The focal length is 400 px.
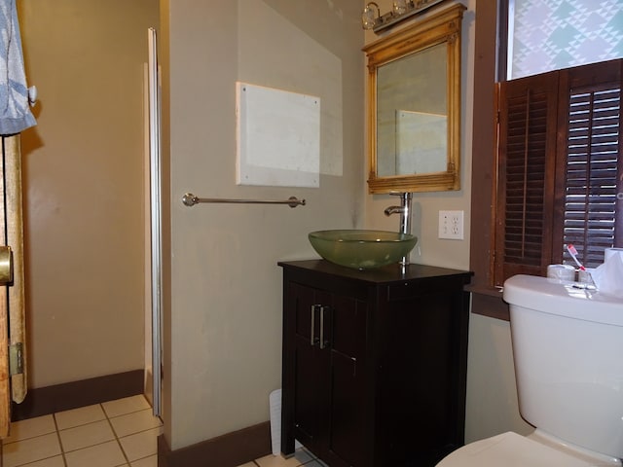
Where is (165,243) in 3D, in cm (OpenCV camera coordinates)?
(-58, 4, 159)

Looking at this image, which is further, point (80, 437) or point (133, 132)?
point (133, 132)

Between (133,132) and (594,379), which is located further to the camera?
(133,132)

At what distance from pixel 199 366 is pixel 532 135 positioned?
1519 millimetres

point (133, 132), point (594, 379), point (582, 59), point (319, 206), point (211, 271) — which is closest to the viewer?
point (594, 379)

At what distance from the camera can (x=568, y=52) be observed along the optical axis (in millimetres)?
1311

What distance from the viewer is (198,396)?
162 centimetres

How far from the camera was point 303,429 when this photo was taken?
1.66m

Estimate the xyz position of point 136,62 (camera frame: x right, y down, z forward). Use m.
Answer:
(-1.00, -0.98, 2.29)

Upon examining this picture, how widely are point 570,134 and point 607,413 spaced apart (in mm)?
819

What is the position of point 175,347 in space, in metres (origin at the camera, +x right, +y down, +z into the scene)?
(-0.53, 0.45, 1.57)

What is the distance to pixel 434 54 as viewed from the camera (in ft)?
5.49

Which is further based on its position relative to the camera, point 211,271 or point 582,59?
point 211,271

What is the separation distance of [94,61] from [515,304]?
233cm

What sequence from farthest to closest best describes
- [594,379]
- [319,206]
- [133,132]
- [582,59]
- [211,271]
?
[133,132] → [319,206] → [211,271] → [582,59] → [594,379]

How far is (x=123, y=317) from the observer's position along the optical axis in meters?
2.30

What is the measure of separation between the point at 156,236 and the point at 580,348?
60.3 inches

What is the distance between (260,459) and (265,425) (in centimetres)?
14

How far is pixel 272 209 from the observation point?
5.85ft

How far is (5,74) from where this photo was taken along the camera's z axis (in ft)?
2.34

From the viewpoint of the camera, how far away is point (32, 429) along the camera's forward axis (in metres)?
1.95

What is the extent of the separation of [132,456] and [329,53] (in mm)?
2037

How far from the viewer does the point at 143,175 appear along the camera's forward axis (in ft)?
7.63
